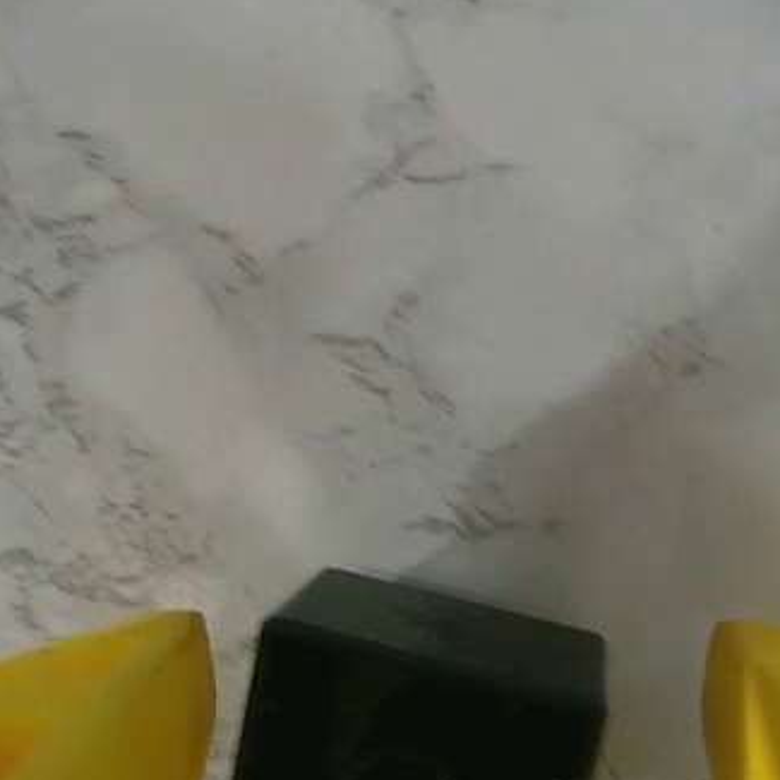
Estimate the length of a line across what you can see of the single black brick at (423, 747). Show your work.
Actual span ≈ 3.1 cm
Edges: (246, 713), (590, 779)
Apparent span = √((590 − 246)² + (779 − 713)²) = 350 px
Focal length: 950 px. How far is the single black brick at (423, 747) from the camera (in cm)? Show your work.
Depth = focal length × actual span / apparent span = 950 × 3.1 / 350 = 8.4 cm
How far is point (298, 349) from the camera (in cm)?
10.9
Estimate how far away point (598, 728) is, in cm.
8.0
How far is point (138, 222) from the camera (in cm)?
11.3
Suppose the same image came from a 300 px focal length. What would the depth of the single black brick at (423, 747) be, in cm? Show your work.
Depth = focal length × actual span / apparent span = 300 × 3.1 / 350 = 2.7 cm
